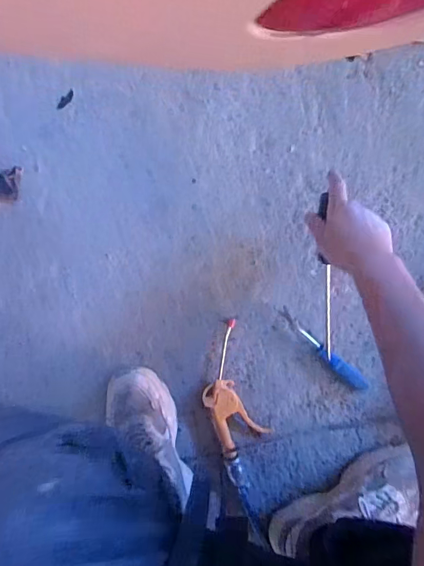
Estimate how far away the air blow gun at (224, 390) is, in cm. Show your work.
Endpoints: (229, 319), (266, 434)
Physical span ≈ 19.6 cm
Span in the image = sqrt((266 - 229)^2 + (434 - 319)^2) = 121 px
Focal length ≈ 400 px
Depth = focal length * physical span / span in the image = 400 * 19.6 / 121 = 64.8 cm
